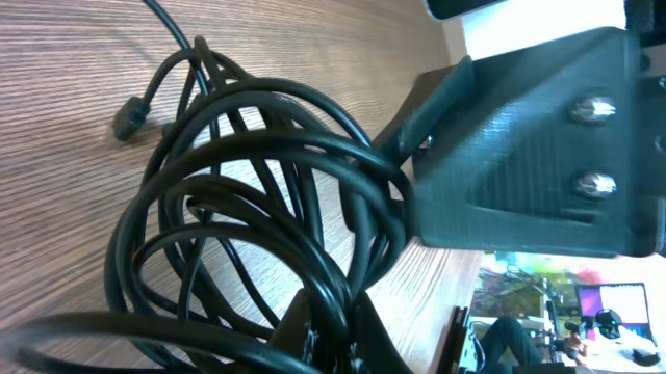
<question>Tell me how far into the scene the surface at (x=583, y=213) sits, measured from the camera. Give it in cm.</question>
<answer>9.3 cm.</answer>
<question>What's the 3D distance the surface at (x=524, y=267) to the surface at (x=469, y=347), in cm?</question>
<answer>214.4 cm.</answer>
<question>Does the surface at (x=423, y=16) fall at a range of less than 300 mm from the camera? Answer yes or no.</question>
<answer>No.</answer>
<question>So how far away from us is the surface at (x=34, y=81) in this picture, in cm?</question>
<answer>14.1 cm.</answer>
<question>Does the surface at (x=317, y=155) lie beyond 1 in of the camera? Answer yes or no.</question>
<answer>Yes.</answer>
